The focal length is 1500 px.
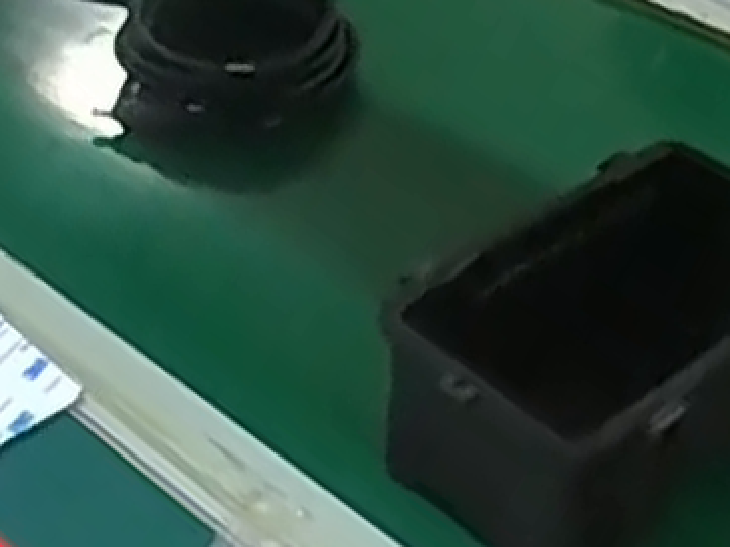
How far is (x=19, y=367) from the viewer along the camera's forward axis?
61.3 cm

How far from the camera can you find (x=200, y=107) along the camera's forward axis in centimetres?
79.1

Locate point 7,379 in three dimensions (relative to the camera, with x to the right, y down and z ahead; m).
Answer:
(-0.147, 0.044, 0.607)

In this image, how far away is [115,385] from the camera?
609mm

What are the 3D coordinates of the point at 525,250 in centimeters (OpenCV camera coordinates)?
(6.0, -0.9, 57.7)

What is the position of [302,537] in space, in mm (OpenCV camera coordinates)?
(-23, 97, 556)

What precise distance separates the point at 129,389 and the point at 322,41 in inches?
10.06

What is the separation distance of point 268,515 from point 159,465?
0.05 m

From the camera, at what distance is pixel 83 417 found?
0.59 meters

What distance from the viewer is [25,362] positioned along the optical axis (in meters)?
0.61

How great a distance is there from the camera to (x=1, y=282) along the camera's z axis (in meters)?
0.65

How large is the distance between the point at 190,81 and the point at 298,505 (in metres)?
0.30

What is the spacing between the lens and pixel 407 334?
533 millimetres

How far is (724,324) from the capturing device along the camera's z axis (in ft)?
1.82

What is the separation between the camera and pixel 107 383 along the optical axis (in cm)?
61.0
